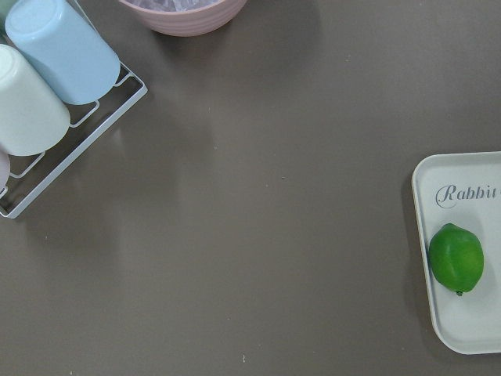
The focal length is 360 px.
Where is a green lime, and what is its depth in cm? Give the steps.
Pixel: (456, 259)
Opposite edges: (441, 283), (471, 233)
Span in the image = √((471 − 441)² + (283 − 233)²) = 58 px
True span ≈ 6.2 cm
Depth = focal length × true span / span in the image = 360 × 6.2 / 58 = 38.5 cm
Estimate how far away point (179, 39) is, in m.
0.470
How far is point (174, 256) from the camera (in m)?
0.414
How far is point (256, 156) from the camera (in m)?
0.438
